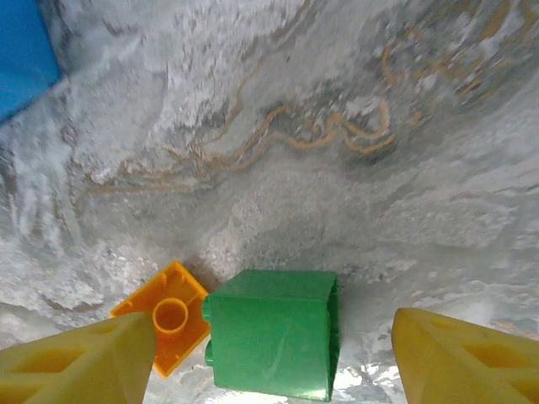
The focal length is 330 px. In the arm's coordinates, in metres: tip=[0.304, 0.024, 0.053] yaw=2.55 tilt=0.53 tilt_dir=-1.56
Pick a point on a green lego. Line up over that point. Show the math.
Green lego: at (269, 341)
Going straight down, the gripper lands at: (280, 318)
Error right in the image: about -0.004 m
Error up in the image: about -0.007 m
Image right, in the arm's axes = (cos(yaw), sin(yaw)) = (cos(2.55), sin(2.55)) = (-0.830, 0.558)
Image up, in the arm's axes = (-sin(yaw), cos(yaw)) = (-0.558, -0.830)
Move = error right * image right + error up * image up = -0.004 * (-0.830, 0.558) + (-0.007) * (-0.558, -0.830) = (0.007, 0.004) m
Target = tip + move = (0.304, 0.024) + (0.007, 0.004) = (0.311, 0.028) m
Distance to move = sqrt(0.007^2 + 0.004^2) = 0.008 m
Already lined up (within 0.02 m)? 0.008 < 0.02, so yes
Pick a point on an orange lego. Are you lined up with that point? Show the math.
Orange lego: at (168, 324)
Going straight down, the gripper lands at: (280, 318)
Error right in the image: about -0.051 m
Error up in the image: about -0.012 m
Image right, in the arm's axes = (cos(yaw), sin(yaw)) = (cos(2.55), sin(2.55)) = (-0.830, 0.558)
Image up, in the arm's axes = (-sin(yaw), cos(yaw)) = (-0.558, -0.830)
Move = error right * image right + error up * image up = -0.051 * (-0.830, 0.558) + (-0.012) * (-0.558, -0.830) = (0.049, -0.018) m
Target = tip + move = (0.304, 0.024) + (0.049, -0.018) = (0.353, 0.006) m
Distance to move = sqrt(0.049^2 + (-0.018)^2) = 0.052 m
Lined up (within 0.02 m)? 0.052 >= 0.02, so no
